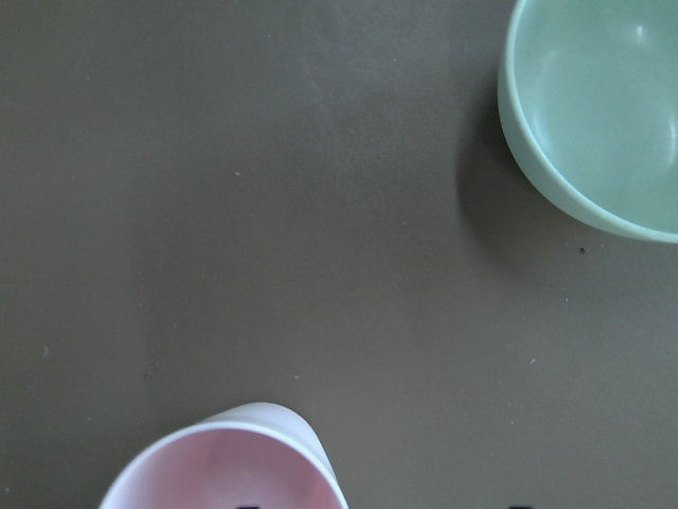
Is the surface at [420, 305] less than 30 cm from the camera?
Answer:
Yes
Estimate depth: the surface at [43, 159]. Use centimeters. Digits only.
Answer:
23.3
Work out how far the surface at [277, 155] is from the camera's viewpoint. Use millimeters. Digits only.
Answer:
236
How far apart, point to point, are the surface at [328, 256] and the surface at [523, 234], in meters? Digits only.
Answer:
0.094
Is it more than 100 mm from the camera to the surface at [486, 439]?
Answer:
Yes
